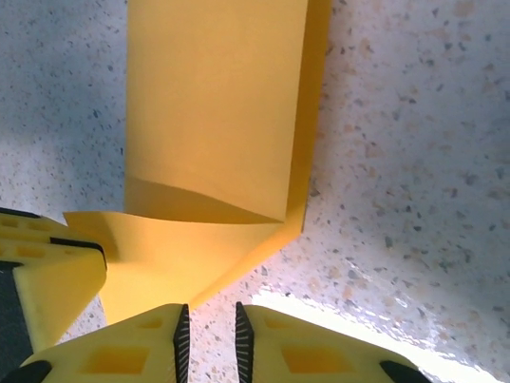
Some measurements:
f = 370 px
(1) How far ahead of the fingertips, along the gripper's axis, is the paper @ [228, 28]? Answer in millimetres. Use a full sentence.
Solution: The forward distance from the fingertips along the gripper's axis to the paper @ [228, 28] is 72 millimetres.
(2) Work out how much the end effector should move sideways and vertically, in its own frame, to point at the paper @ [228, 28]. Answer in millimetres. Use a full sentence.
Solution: To line the gripper up with the paper @ [228, 28] in its own frame, it should move 6 millimetres right and 64 millimetres up.
